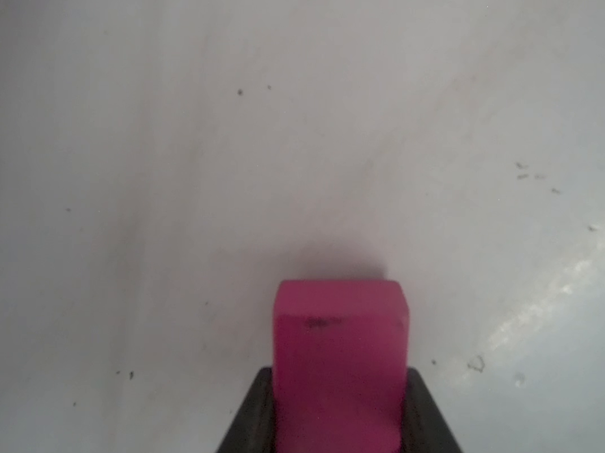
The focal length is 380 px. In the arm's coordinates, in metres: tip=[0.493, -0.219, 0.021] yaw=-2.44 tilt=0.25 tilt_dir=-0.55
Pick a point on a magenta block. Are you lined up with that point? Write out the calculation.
Magenta block: pixel (338, 327)
Where the gripper would land: (338, 391)
Gap right in the image ≈ 0.001 m
Gap up in the image ≈ 0.025 m
Image right, in the arm's axes = (cos(yaw), sin(yaw)) = (cos(-2.44), sin(-2.44)) = (-0.764, -0.645)
Image up, in the arm's axes = (-sin(yaw), cos(yaw)) = (0.645, -0.764)
Move = gap right × image right + gap up × image up = 0.001 × (-0.764, -0.645) + 0.025 × (0.645, -0.764) = (0.015, -0.020) m
Target = tip + move = (0.493, -0.219) + (0.015, -0.020) = (0.508, -0.239) m
Length of the move = √(0.015² + (-0.020)²) = 0.025 m
Lined up (within 0.02 m)? 0.025 ≥ 0.02, so no
